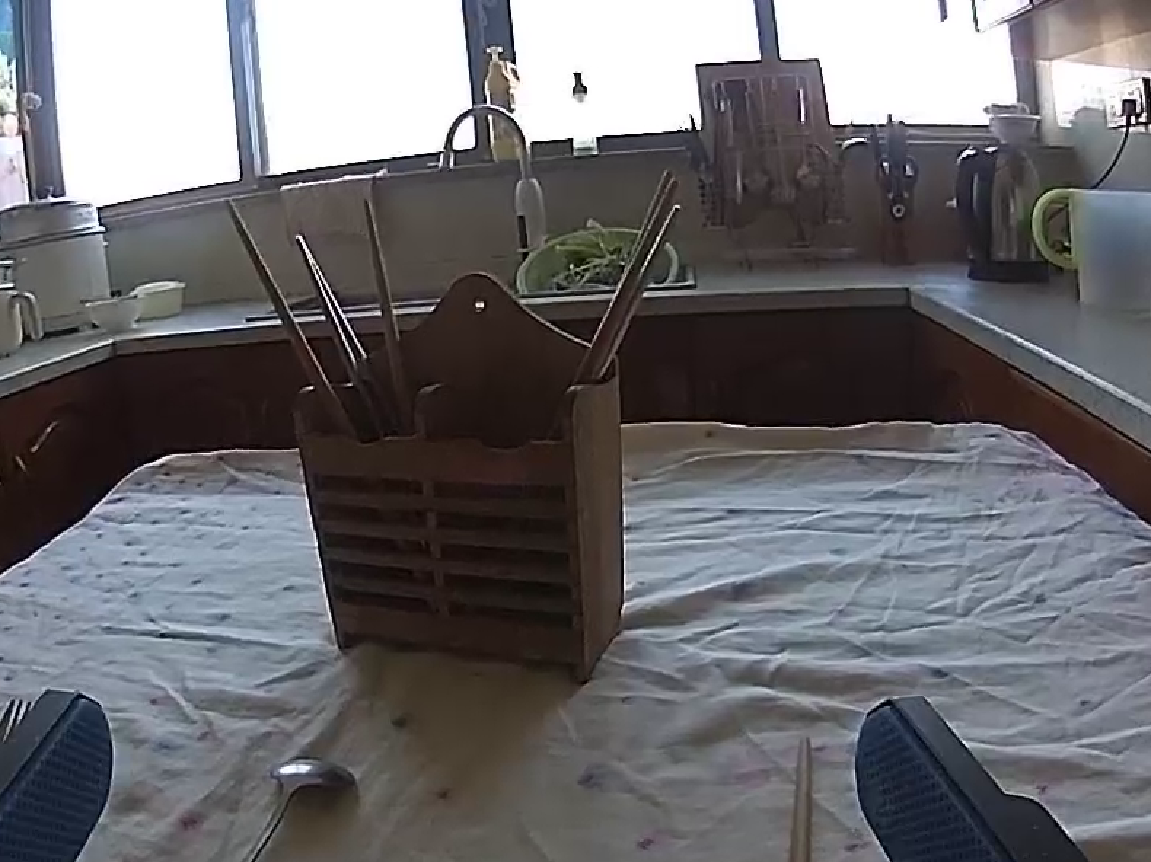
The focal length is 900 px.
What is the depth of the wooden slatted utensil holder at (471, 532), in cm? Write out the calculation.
True span ≈ 19.0 cm
Opposite edges: (457, 281), (461, 653)
Span in pixels = sqrt((461 - 457)^2 + (653 - 281)^2) = 372 px
Depth = focal length * true span / span in pixels = 900 * 19.0 / 372 = 46.0 cm
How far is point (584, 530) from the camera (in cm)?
40.3
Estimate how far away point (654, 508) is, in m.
0.622
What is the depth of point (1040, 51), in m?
1.683
